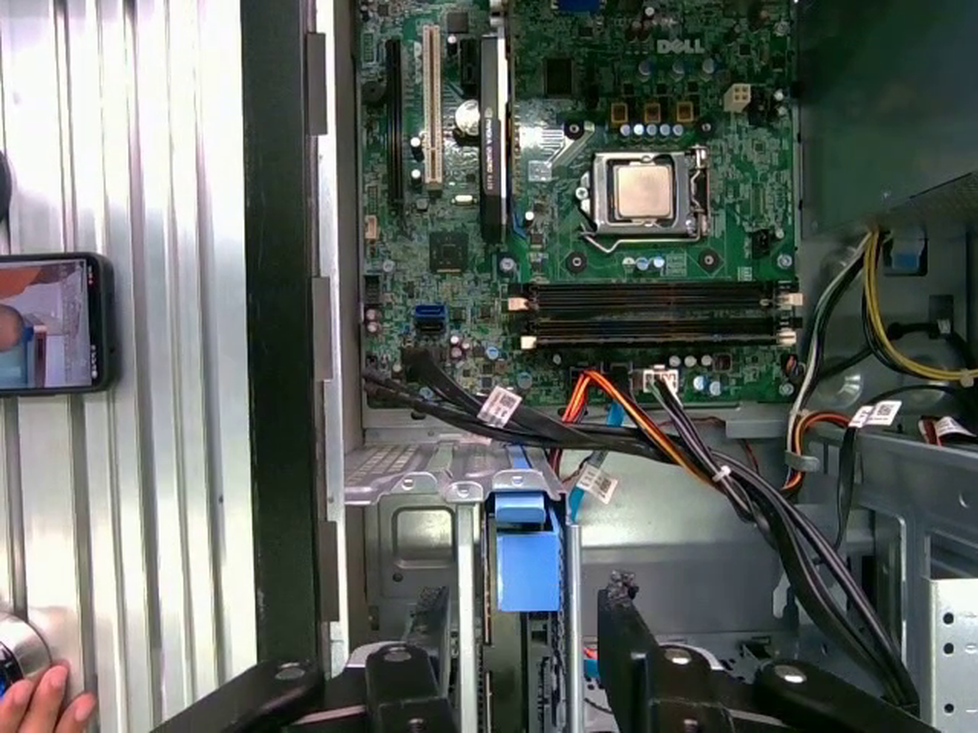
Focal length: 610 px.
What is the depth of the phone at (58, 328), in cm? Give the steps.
Real size ≈ 7.9 cm
Edges: (58, 254), (58, 393)
Size in the image = 393 - 254 = 139 px
Depth = focal length * real size / size in the image = 610 * 7.9 / 139 = 34.7 cm
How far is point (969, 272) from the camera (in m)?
0.349
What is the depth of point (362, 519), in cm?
35.0
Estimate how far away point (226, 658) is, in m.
0.358
